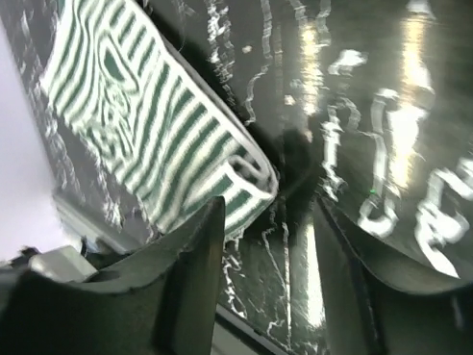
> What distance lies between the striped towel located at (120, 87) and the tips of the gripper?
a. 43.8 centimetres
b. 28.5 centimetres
b.
